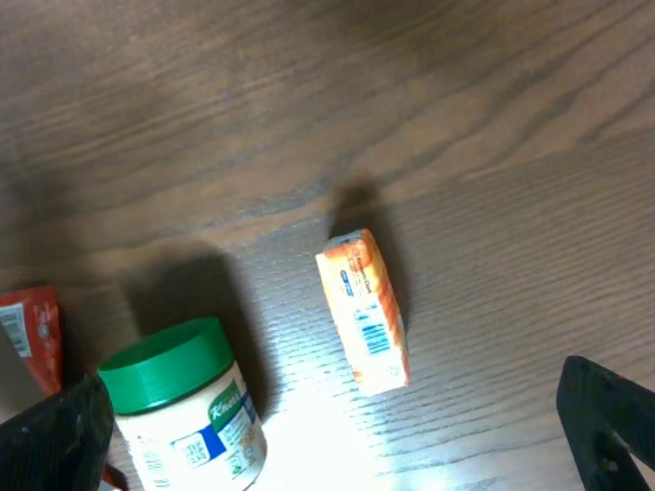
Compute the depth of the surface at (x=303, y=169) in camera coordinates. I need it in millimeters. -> 253 millimeters
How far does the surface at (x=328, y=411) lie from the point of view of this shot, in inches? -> 10.7 inches
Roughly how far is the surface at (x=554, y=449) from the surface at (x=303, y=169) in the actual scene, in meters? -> 0.225 meters
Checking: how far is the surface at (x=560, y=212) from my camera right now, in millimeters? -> 248 millimeters
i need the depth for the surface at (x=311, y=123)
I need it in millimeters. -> 250 millimeters
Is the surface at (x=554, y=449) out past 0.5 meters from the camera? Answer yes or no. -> no
